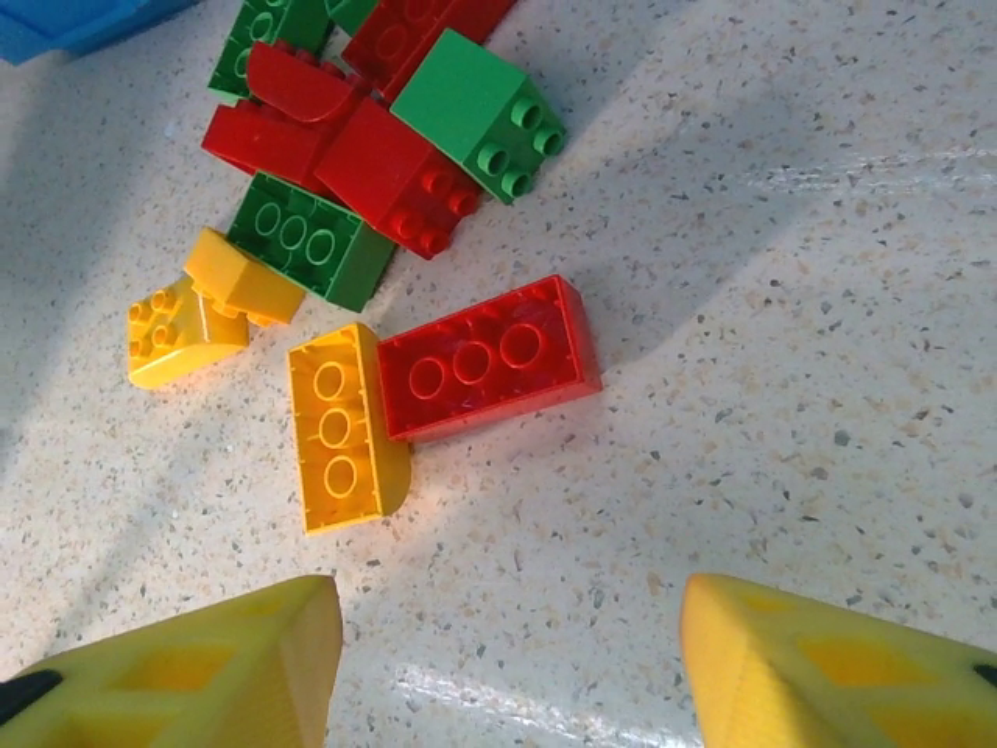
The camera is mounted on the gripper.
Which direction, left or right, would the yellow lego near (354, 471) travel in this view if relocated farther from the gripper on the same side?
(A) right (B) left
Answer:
(B)
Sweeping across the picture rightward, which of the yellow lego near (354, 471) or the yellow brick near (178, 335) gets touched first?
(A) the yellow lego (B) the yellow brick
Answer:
(B)
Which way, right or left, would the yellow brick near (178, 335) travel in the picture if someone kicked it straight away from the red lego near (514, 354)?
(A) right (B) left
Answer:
(B)
